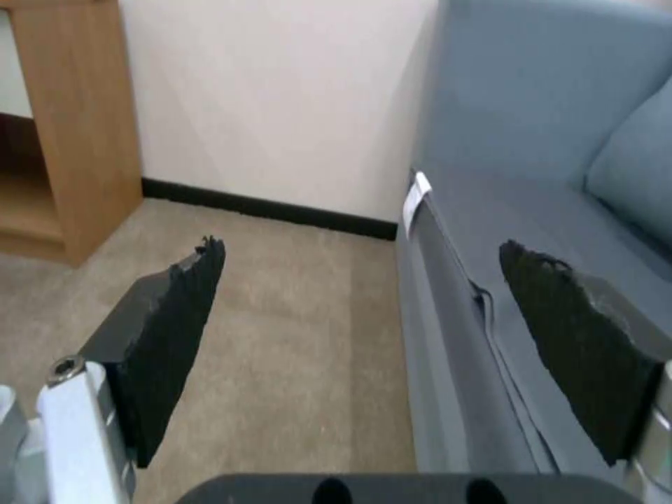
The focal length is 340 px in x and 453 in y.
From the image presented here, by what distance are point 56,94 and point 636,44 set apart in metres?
1.22

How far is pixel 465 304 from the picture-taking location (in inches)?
16.72

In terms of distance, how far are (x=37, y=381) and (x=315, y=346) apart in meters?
0.52

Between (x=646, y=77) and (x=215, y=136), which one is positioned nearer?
(x=646, y=77)

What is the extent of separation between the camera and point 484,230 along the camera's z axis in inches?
21.46

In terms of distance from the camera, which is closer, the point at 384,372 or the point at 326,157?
the point at 384,372

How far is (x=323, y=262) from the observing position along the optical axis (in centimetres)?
100.0

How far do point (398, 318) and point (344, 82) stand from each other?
50.6cm

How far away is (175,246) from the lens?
0.95 metres

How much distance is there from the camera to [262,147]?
1.03 meters

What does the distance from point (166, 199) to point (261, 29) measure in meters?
0.51

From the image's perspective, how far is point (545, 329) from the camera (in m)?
0.10

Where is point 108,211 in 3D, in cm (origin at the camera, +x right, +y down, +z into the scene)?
(-61.8, -8.8, 91.8)

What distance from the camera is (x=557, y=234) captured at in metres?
0.58

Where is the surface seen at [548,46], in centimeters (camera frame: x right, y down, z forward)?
(45.6, -33.7, 73.5)

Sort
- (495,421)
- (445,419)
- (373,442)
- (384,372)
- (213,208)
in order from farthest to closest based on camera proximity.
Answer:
(213,208), (384,372), (373,442), (445,419), (495,421)

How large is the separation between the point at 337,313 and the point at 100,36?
30.52 inches

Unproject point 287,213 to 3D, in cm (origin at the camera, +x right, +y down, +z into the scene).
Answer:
(-16.2, -10.0, 110.9)

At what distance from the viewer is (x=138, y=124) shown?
40.18 inches

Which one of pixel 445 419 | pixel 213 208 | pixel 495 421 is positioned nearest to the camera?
pixel 495 421

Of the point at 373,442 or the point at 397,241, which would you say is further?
the point at 397,241

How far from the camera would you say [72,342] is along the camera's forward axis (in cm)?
68.4

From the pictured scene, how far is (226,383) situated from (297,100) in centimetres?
61.0
